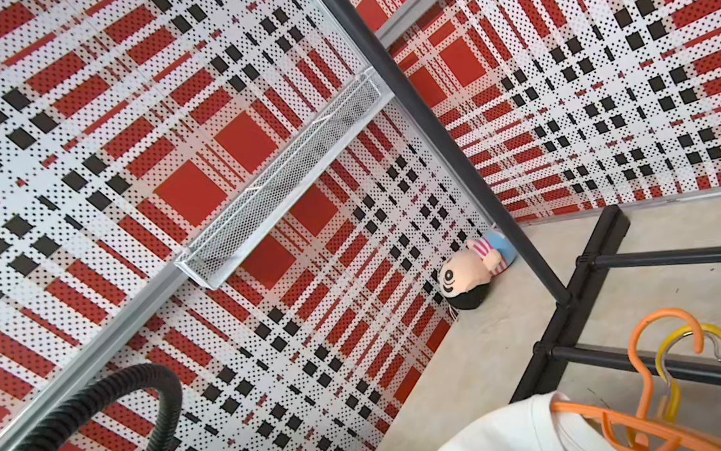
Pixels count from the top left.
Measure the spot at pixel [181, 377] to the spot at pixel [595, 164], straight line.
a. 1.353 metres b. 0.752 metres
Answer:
b
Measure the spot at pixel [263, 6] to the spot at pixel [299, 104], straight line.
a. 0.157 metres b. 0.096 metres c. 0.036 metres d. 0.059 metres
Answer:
a
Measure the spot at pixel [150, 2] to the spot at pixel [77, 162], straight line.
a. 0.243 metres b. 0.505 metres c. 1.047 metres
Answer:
a
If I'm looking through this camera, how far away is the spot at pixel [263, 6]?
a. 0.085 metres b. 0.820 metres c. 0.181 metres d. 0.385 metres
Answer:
b
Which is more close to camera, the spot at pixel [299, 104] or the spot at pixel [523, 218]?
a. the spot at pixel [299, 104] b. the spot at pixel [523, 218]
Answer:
a
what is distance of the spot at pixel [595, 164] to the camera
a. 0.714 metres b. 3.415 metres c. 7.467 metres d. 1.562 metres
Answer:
a
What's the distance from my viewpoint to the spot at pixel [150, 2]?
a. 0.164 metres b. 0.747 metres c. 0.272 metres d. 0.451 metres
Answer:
b
